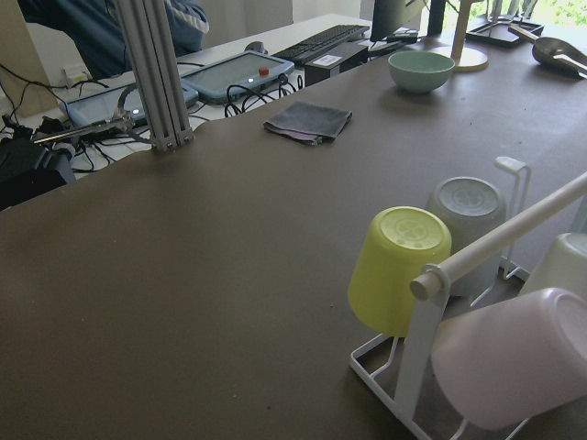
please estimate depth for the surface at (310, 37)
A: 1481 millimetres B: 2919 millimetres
A: 1481 millimetres
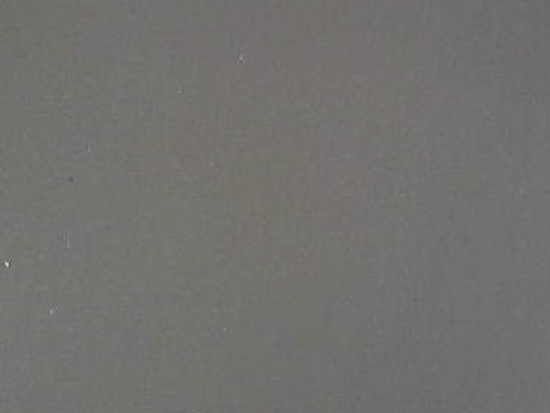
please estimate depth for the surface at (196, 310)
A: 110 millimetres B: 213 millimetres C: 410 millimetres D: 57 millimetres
C: 410 millimetres
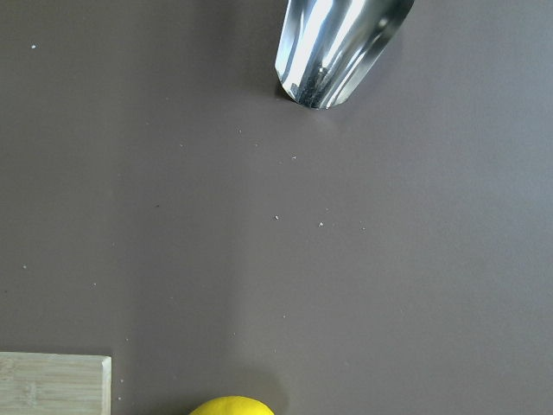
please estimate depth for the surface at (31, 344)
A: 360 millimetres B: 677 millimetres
A: 360 millimetres
